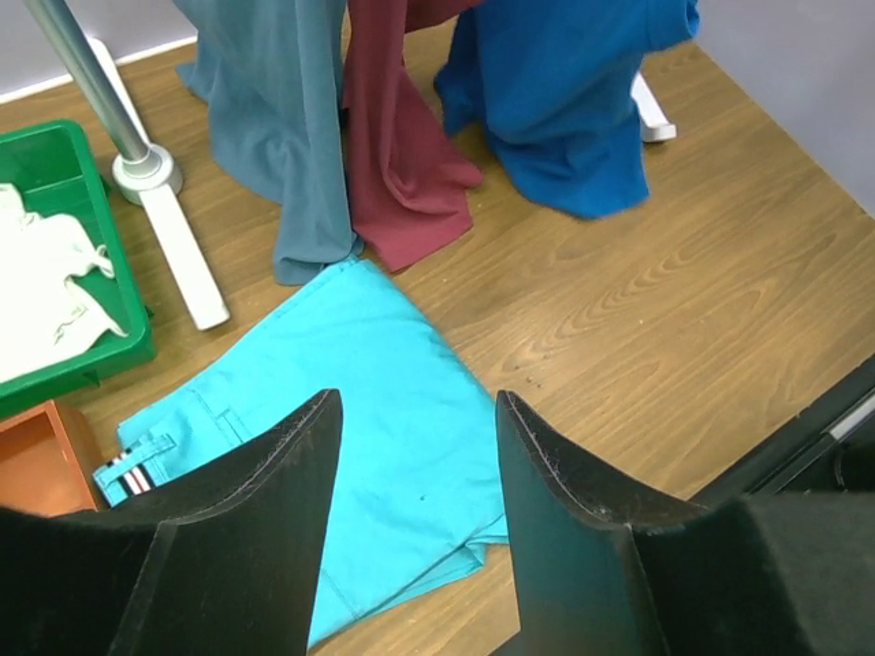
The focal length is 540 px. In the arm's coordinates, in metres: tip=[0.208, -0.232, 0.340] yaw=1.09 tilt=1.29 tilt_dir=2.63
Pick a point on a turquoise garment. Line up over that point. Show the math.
Turquoise garment: at (417, 509)
Spot straight below the gripper: (394, 511)
Offset right in the image ≈ 0.018 m
Offset up in the image ≈ 0.003 m
Image right, in the arm's axes = (cos(yaw), sin(yaw)) = (cos(1.09), sin(1.09)) = (0.462, 0.887)
Image up, in the arm's axes = (-sin(yaw), cos(yaw)) = (-0.887, 0.462)
Move = offset right × image right + offset up × image up = 0.018 × (0.462, 0.887) + 0.003 × (-0.887, 0.462) = (0.006, 0.017) m
Goal = tip + move = (0.208, -0.232) + (0.006, 0.017) = (0.214, -0.215) m
Distance to move = √(0.006² + 0.017²) = 0.018 m
Lined up to begin with (within 0.02 m)? 0.018 < 0.02, so yes
